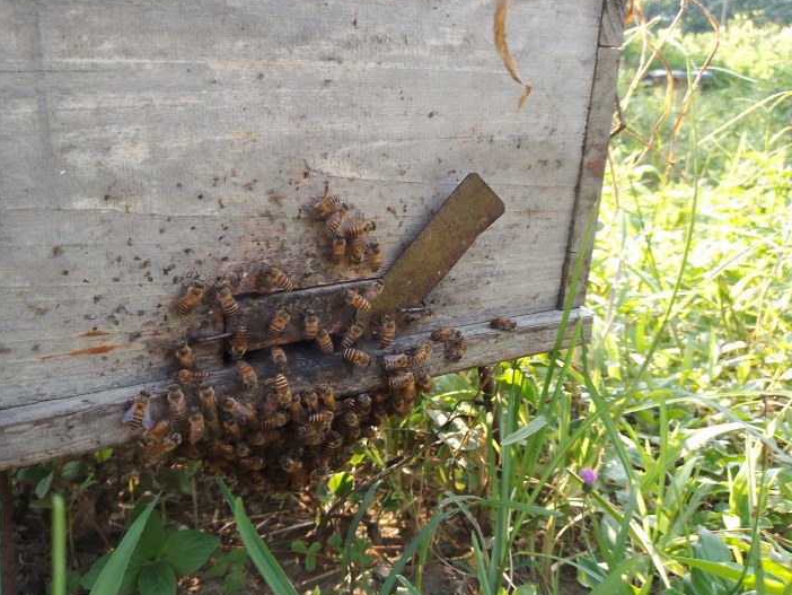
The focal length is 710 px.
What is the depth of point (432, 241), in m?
0.329
